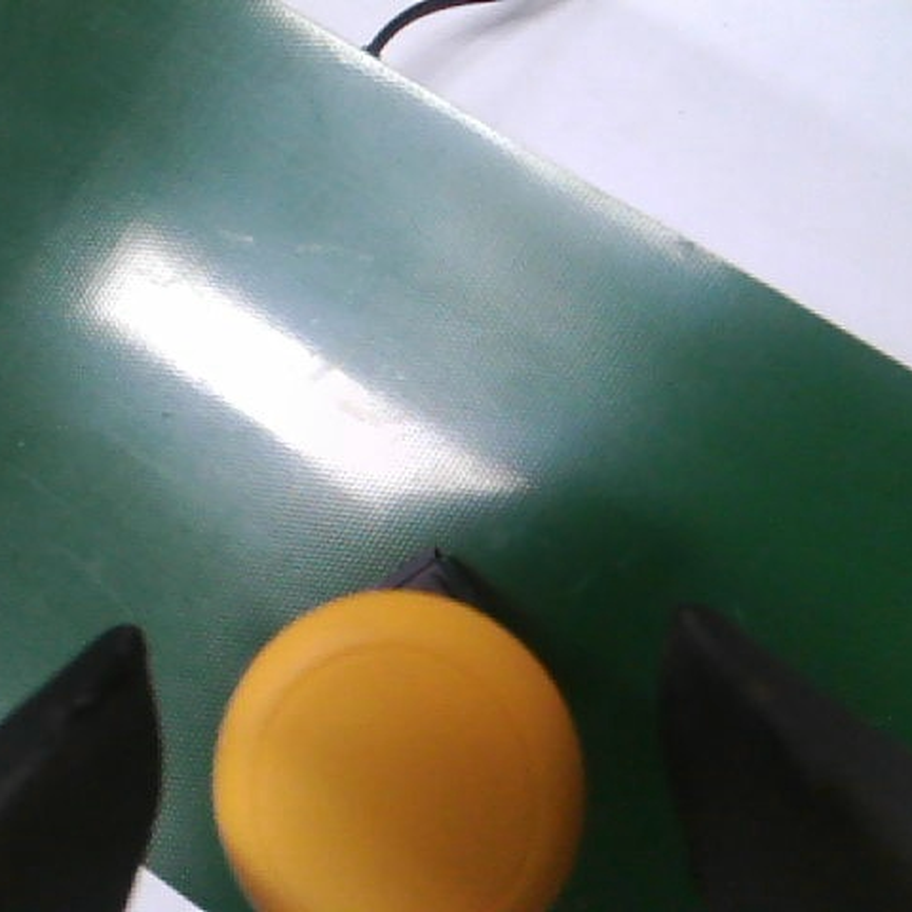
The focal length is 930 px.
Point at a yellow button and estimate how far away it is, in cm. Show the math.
Pixel: (399, 753)
Endpoints: (217, 751), (578, 751)
Size in pixels = 578 - 217 = 361 px
Actual size ≈ 3.6 cm
Depth = focal length · actual size / size in pixels = 930 · 3.6 / 361 = 9.3 cm
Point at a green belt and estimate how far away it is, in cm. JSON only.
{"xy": [274, 285], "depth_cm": 17.5}
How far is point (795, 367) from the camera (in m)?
0.165
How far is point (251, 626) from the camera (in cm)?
16.9
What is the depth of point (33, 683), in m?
0.172
